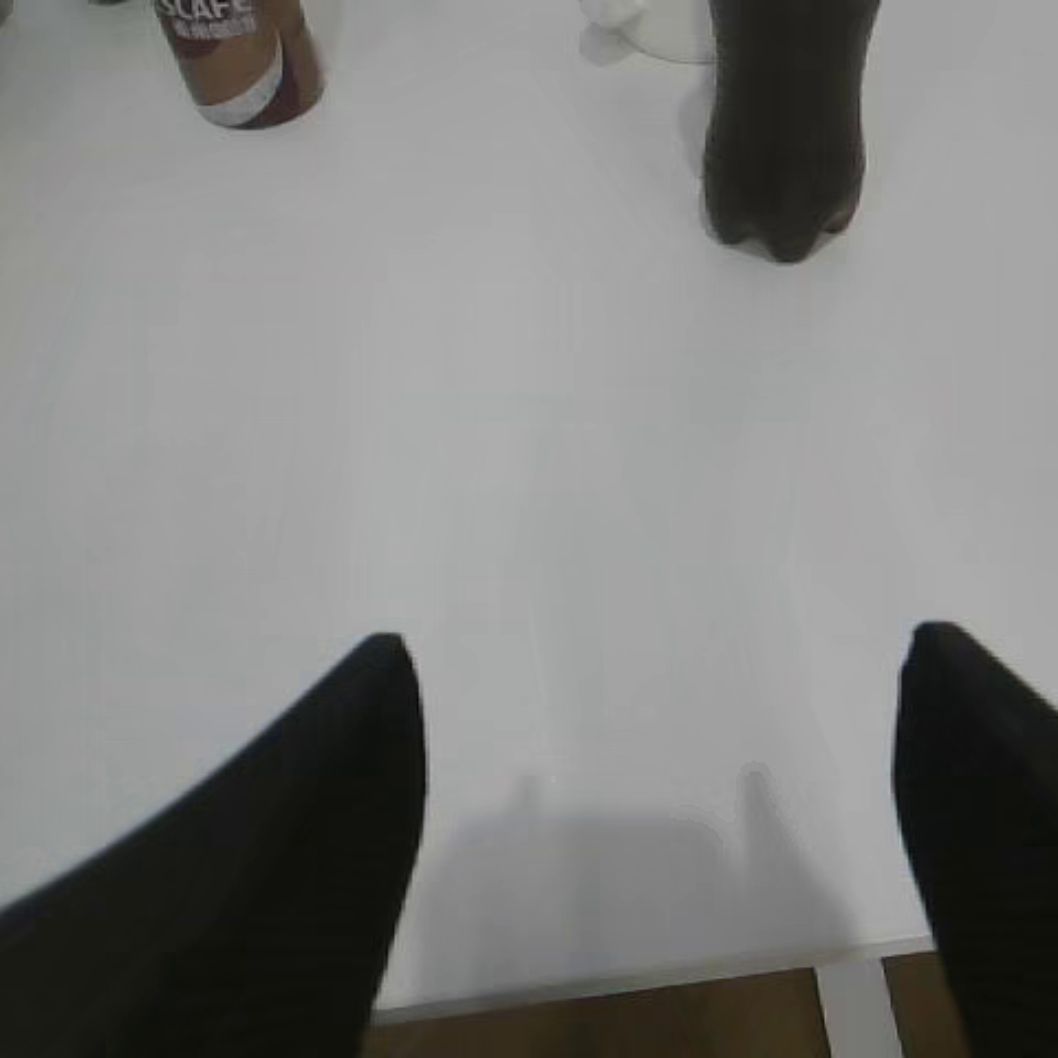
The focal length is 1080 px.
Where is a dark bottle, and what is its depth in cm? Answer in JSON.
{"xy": [785, 153], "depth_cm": 36.6}
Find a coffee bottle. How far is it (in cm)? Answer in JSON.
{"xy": [245, 54], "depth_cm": 41.1}
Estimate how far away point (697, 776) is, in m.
0.29
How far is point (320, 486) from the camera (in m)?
0.34
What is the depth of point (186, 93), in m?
0.47
